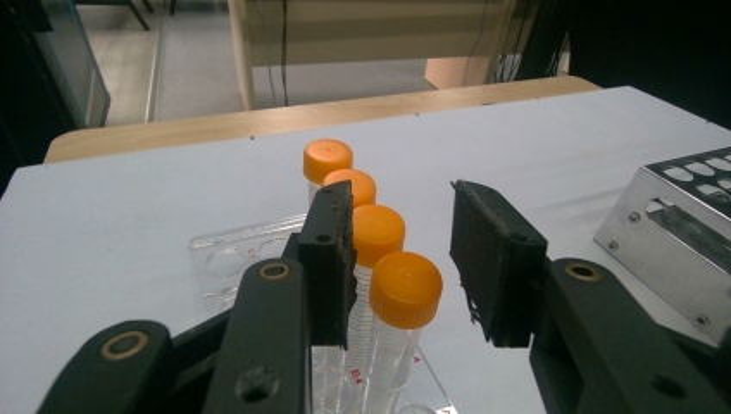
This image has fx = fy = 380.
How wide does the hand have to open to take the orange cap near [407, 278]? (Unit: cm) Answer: 1.9
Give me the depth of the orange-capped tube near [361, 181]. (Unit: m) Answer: 0.136
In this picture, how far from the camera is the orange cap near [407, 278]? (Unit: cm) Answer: 10.7
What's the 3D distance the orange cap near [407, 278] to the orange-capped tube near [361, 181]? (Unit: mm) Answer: 44
